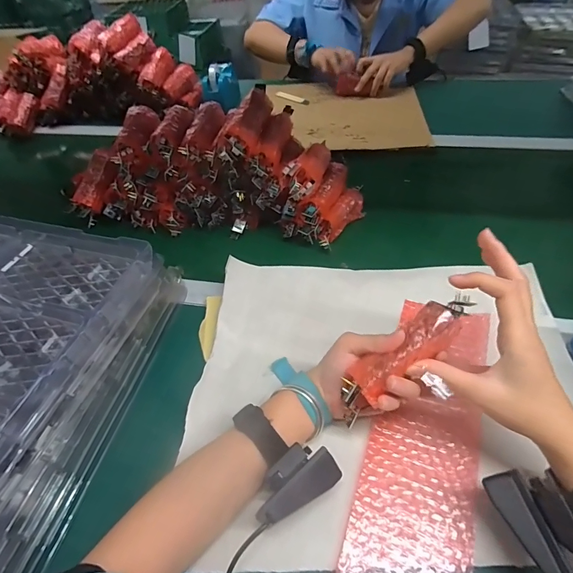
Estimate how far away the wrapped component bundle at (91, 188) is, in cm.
60.6
